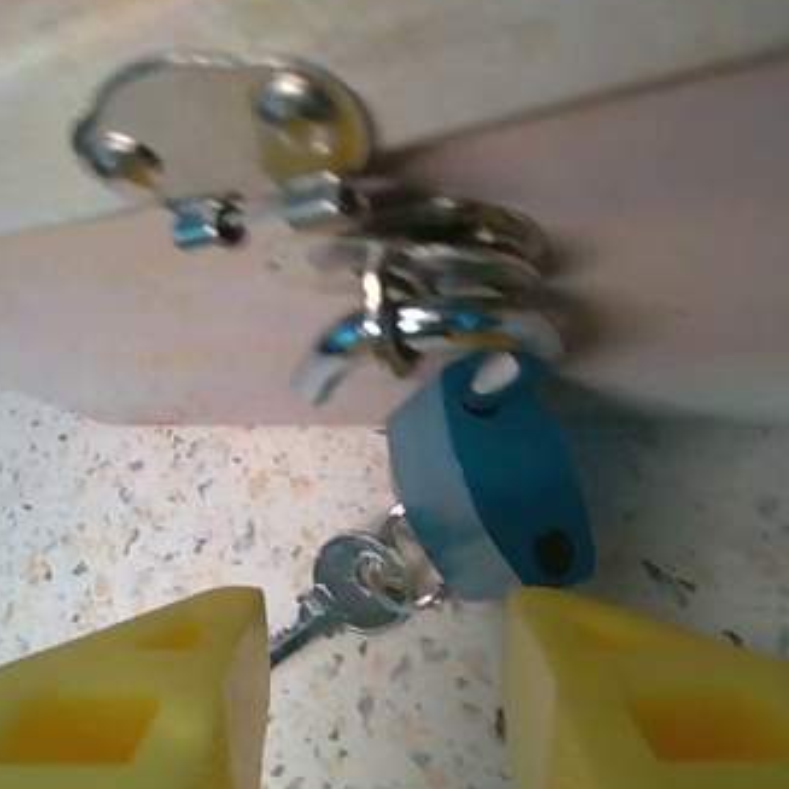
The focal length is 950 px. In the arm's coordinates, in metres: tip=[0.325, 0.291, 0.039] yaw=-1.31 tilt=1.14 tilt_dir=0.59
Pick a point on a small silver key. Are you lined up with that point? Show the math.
Small silver key: at (358, 594)
Spot straight below the gripper: (522, 678)
Offset right in the picture ~ -0.022 m
Offset up in the picture ~ 0.012 m
Picture right, in the arm's axes = (cos(yaw), sin(yaw)) = (cos(-1.31), sin(-1.31)) = (0.258, -0.966)
Picture up, in the arm's axes = (-sin(yaw), cos(yaw)) = (0.966, 0.258)
Move = offset right * picture right + offset up * picture up = -0.022 * (0.258, -0.966) + 0.012 * (0.966, 0.258) = (0.006, 0.024) m
Target = tip + move = (0.325, 0.291) + (0.006, 0.024) = (0.331, 0.315) m
Length of the move = sqrt(0.006**2 + 0.024**2) = 0.025 m
Lined up (within 0.02 m)? 0.025 >= 0.02, so no
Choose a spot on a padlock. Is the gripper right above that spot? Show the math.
Padlock: at (488, 486)
Spot straight below the gripper: (522, 678)
Offset right in the picture ~ 0.014 m (measured in the arm's xy plane; from this camera angle, the point appears left of the landing spot)
Offset up in the picture ~ 0.012 m
Picture right, in the arm's axes = (cos(yaw), sin(yaw)) = (cos(-1.31), sin(-1.31)) = (0.258, -0.966)
Picture up, in the arm's axes = (-sin(yaw), cos(yaw)) = (0.966, 0.258)
Move = offset right * picture right + offset up * picture up = 0.014 * (0.258, -0.966) + 0.012 * (0.966, 0.258) = (0.015, -0.010) m
Target = tip + move = (0.325, 0.291) + (0.015, -0.010) = (0.340, 0.281) m
Length of the move = sqrt(0.015**2 + (-0.010)**2) = 0.018 m
Lined up (within 0.02 m)? 0.018 < 0.02, so yes
